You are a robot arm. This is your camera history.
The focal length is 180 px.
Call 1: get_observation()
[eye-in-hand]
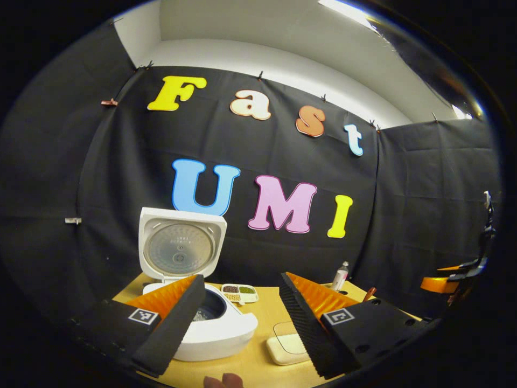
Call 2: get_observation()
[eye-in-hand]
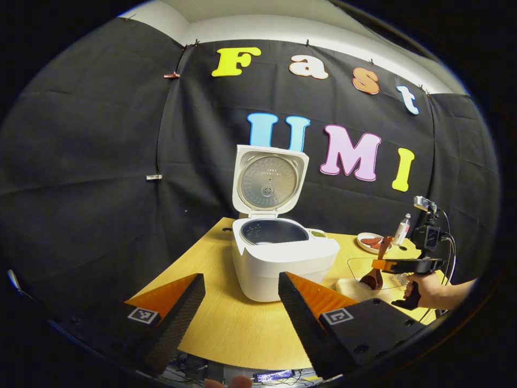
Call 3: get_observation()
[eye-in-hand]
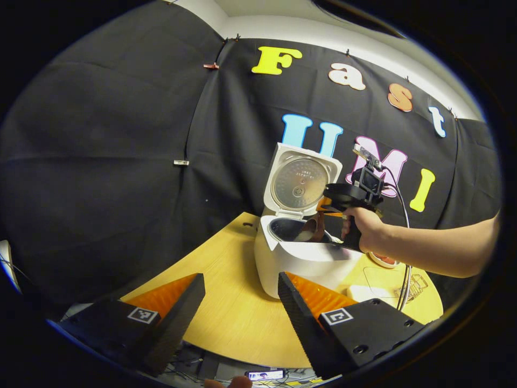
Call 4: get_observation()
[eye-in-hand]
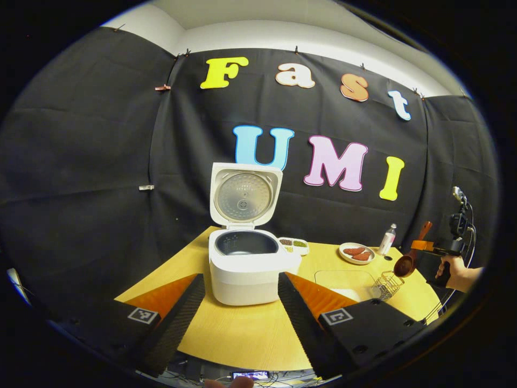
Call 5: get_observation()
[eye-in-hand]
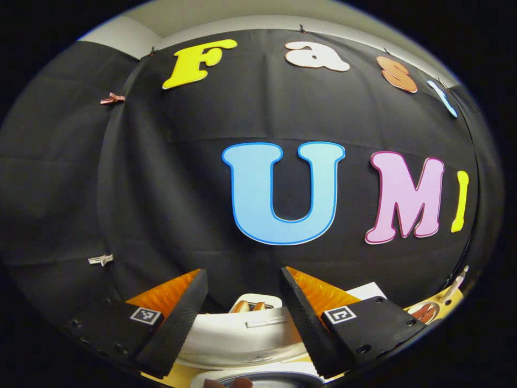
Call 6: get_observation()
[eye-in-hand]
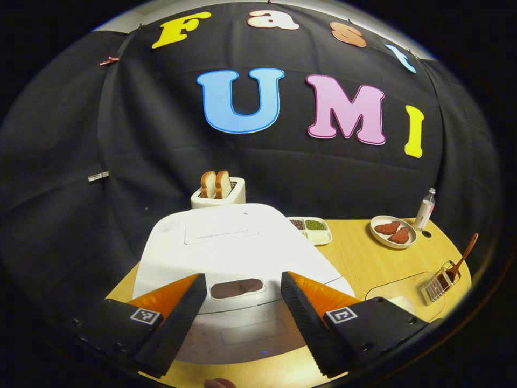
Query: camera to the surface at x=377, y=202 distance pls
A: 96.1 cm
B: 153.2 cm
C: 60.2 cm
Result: C
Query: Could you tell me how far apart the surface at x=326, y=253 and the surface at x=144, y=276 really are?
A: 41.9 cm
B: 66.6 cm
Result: A
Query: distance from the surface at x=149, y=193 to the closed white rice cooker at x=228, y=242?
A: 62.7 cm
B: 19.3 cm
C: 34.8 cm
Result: A
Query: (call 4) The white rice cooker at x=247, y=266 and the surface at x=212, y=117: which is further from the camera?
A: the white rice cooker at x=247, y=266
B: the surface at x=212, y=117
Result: B
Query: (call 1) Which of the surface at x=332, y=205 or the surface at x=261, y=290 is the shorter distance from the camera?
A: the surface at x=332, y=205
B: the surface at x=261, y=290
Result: B
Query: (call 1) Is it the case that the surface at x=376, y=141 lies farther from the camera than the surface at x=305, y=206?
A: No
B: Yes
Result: B
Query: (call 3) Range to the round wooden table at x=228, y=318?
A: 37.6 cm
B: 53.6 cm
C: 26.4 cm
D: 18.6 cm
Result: C
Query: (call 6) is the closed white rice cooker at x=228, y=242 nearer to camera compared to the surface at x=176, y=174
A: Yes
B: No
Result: A
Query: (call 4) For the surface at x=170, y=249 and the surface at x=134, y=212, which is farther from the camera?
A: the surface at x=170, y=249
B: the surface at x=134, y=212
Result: A
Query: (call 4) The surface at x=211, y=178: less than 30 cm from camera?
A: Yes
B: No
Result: B
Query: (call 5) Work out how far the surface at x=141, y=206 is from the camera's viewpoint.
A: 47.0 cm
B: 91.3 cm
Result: A
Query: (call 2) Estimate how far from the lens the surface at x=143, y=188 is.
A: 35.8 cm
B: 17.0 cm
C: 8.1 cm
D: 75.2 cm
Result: D
